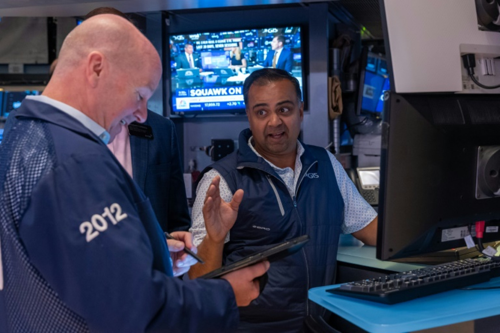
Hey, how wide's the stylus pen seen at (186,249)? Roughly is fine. About 1 cm across.
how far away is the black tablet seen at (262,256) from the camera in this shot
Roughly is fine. About 180 cm from the camera.
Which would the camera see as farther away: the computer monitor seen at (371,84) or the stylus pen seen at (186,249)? The computer monitor, by depth.
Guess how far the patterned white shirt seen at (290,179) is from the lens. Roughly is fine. Depth: 252 cm.
